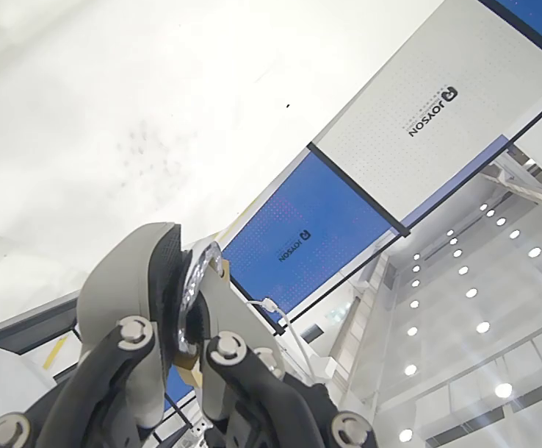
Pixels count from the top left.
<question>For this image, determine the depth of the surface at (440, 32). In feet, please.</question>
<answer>9.4 ft</answer>
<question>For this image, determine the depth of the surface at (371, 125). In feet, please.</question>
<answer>10.3 ft</answer>
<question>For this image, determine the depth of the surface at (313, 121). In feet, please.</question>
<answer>1.8 ft</answer>
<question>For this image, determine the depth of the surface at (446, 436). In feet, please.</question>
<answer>25.5 ft</answer>
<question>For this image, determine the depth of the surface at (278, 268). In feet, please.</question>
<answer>12.1 ft</answer>
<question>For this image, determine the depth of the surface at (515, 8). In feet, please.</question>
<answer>8.7 ft</answer>
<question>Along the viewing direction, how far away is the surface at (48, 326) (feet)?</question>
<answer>6.7 ft</answer>
